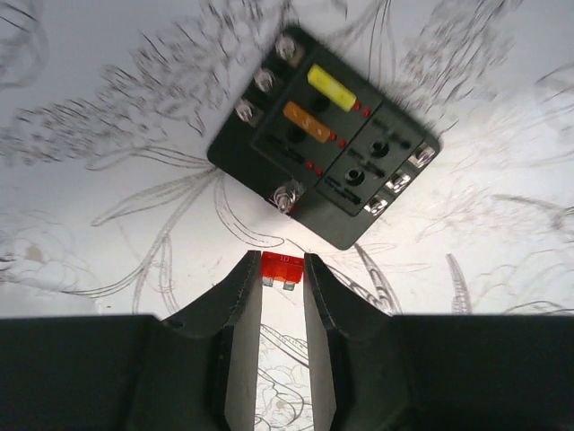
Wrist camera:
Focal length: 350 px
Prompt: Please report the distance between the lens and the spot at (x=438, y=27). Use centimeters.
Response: Approximately 14 centimeters

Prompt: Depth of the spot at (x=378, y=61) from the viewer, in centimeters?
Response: Approximately 15 centimeters

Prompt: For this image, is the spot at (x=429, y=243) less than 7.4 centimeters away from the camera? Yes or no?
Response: No

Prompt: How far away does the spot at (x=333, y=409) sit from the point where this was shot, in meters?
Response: Approximately 0.06 meters

